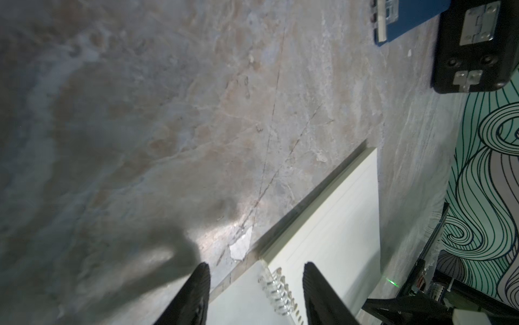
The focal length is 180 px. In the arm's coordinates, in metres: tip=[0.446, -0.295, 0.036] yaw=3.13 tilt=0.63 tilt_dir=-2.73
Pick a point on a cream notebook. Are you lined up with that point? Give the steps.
Cream notebook: at (336, 238)
Going straight down, the gripper lands at: (236, 245)
Error right in the picture ≈ 0.110 m
Error up in the picture ≈ -0.036 m (as if seen from straight overhead; perspective puts the point's pixel above the landing spot)
Picture right, in the arm's axes = (cos(yaw), sin(yaw)) = (cos(3.13), sin(3.13)) = (-1.000, 0.012)
Picture up, in the arm's axes = (-sin(yaw), cos(yaw)) = (-0.012, -1.000)
Move = error right · picture right + error up · picture up = 0.110 · (-1.000, 0.012) + (-0.036) · (-0.012, -1.000) = (-0.110, 0.037) m
Goal = tip + move = (0.446, -0.295) + (-0.110, 0.037) = (0.336, -0.258) m
Distance to move = √((-0.110)² + 0.037²) = 0.116 m
Lined up (within 0.02 m)? 0.116 ≥ 0.02, so no
